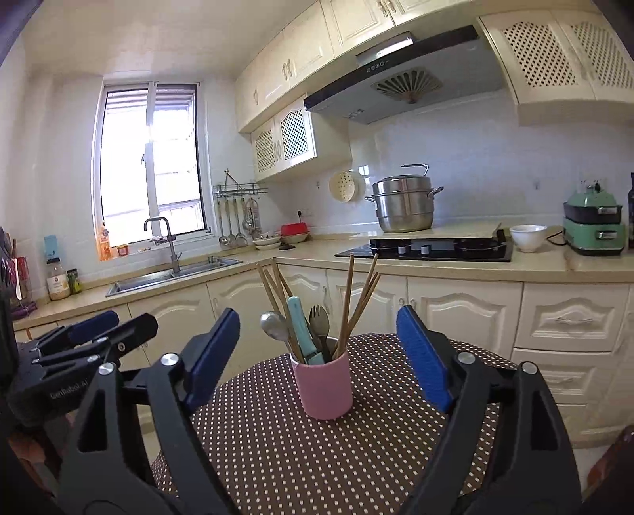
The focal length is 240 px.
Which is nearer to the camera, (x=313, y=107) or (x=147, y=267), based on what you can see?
(x=313, y=107)

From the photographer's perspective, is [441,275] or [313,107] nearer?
[441,275]

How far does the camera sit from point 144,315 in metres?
0.128

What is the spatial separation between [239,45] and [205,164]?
98.6 centimetres

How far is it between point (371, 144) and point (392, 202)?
61.7 cm

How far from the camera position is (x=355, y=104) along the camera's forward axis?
1.099 meters

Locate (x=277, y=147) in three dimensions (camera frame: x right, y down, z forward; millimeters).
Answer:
(-288, -693, 1632)

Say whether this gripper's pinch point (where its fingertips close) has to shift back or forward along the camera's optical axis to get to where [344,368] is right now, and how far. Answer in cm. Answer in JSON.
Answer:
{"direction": "forward", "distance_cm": 17.1}

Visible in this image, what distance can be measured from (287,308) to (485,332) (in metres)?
0.641

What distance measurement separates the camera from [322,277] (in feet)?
3.678

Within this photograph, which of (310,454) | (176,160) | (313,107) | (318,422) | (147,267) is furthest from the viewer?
(176,160)

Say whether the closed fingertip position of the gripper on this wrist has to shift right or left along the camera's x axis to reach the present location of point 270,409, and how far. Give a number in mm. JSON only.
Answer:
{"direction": "left", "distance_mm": 78}

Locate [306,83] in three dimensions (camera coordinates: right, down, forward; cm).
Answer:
(-6.9, -93.5, 119.4)

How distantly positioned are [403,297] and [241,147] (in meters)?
1.688

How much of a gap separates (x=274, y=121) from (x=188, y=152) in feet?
2.416

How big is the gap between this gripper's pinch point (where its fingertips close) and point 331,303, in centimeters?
101.3

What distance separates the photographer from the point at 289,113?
57.60 inches

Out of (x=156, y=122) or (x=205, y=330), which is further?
(x=156, y=122)

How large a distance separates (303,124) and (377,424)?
4.960 feet

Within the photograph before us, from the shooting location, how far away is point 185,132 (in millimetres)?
1617

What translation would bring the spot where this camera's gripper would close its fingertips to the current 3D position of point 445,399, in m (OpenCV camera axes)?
(0.042, 0.016, -0.066)

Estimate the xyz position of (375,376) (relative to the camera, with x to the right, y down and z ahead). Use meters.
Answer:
(0.101, 0.232, 0.382)

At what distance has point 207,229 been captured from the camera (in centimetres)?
175.4

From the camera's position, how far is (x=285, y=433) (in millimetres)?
272

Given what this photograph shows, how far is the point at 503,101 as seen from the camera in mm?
770

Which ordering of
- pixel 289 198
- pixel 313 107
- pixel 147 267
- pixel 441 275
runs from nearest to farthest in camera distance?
pixel 441 275, pixel 313 107, pixel 147 267, pixel 289 198

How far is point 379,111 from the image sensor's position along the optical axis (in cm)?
122.2
